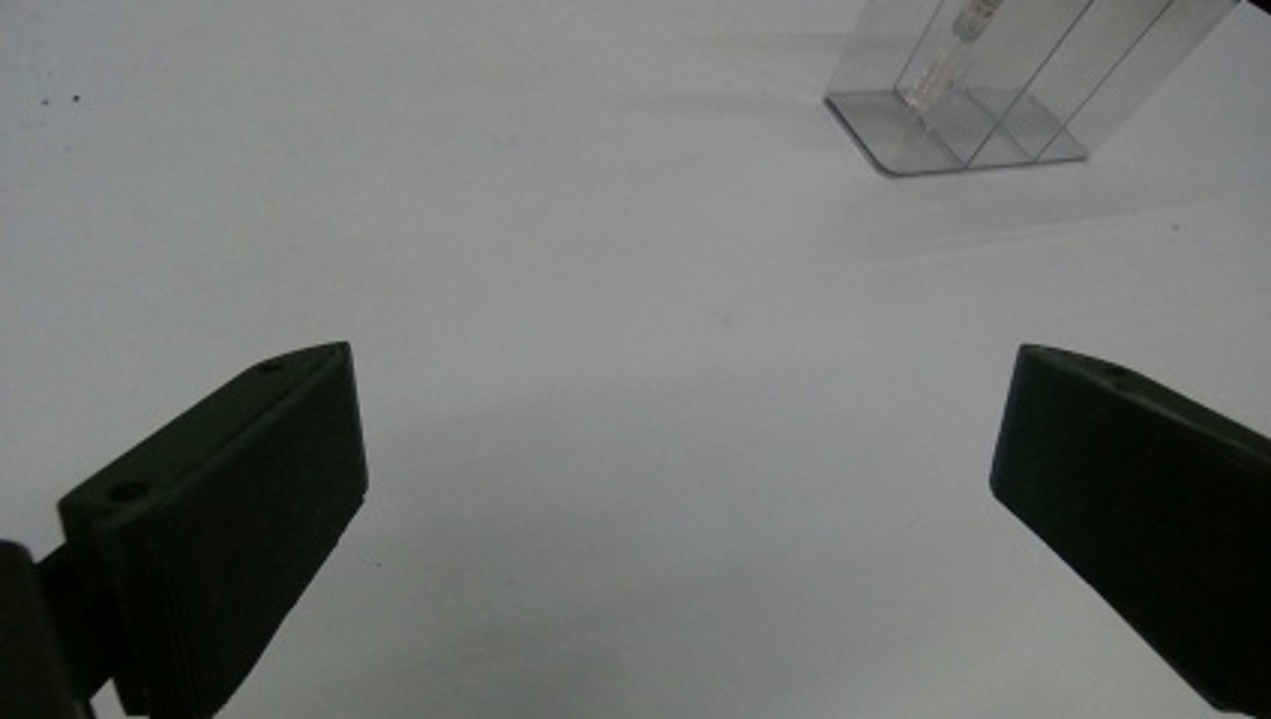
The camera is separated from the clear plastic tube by 0.263 m.
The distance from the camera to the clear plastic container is 0.260 m.
